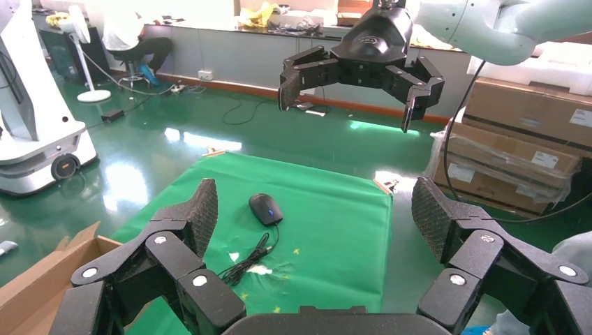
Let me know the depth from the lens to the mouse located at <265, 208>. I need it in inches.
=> About 28.5 inches.
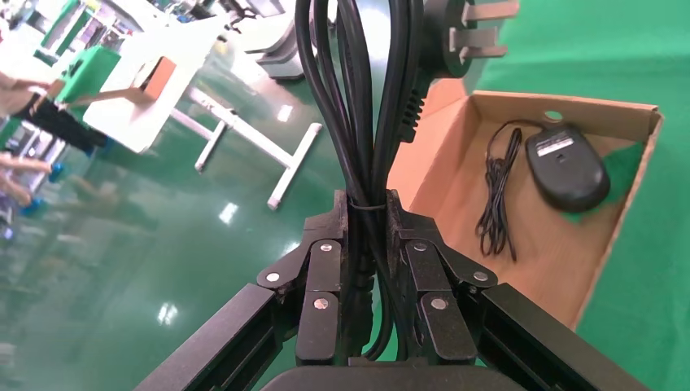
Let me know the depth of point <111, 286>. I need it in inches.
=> About 87.9 inches.
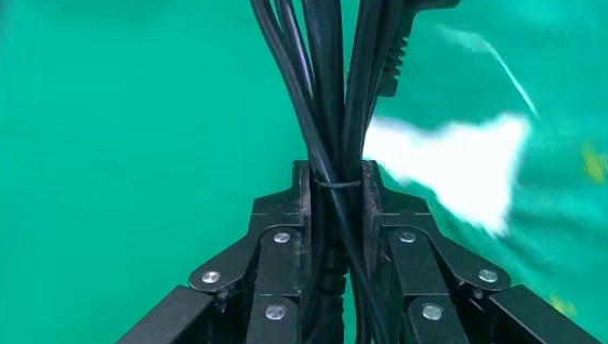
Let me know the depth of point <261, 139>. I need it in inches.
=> About 11.3 inches.
